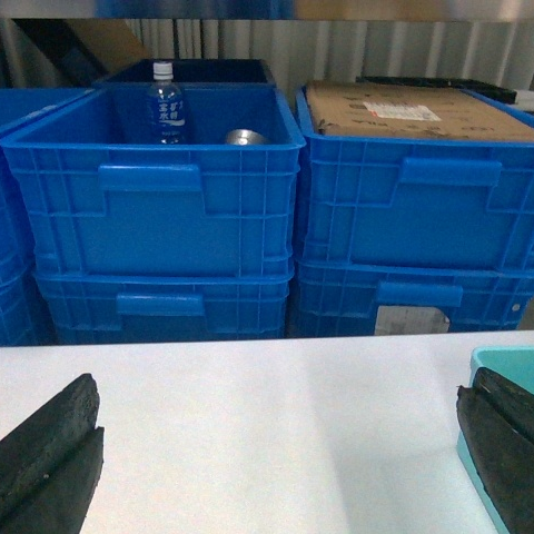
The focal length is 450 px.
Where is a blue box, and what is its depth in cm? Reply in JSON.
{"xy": [120, 205], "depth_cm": 48.4}
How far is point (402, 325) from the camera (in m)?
0.607
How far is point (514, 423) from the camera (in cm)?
8.5
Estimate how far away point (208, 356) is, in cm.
49.1
